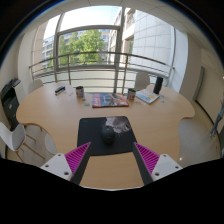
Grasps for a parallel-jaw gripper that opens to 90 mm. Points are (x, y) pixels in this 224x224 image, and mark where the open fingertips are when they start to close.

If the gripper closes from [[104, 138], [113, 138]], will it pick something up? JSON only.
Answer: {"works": false, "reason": "too_narrow"}

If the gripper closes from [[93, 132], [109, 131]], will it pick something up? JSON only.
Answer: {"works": false, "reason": "finger_hits_object"}

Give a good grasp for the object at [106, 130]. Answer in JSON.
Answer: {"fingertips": [[99, 135], [115, 134]]}

